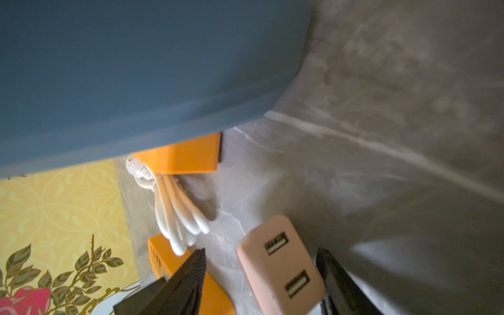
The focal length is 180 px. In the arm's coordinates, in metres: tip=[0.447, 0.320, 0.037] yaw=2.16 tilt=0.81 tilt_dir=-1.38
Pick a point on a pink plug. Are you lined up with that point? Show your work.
Pink plug: at (281, 267)
Spot straight below the gripper: (257, 259)
Gap right in the image ~ 0.016 m
Gap up in the image ~ 0.006 m (measured in the arm's xy plane; from this camera angle, the point appears below the landing spot)
Image right, in the arm's axes = (cos(yaw), sin(yaw)) = (cos(2.16), sin(2.16)) = (-0.556, 0.831)
Image up, in the arm's axes = (-sin(yaw), cos(yaw)) = (-0.831, -0.556)
Move = gap right * image right + gap up * image up = 0.016 * (-0.556, 0.831) + 0.006 * (-0.831, -0.556) = (-0.014, 0.010) m
New position = tip + move = (0.447, 0.320) + (-0.014, 0.010) = (0.433, 0.330) m
Distance to move = sqrt((-0.014)**2 + 0.010**2) = 0.017 m
Lined up (within 0.02 m)? 0.017 < 0.02, so yes
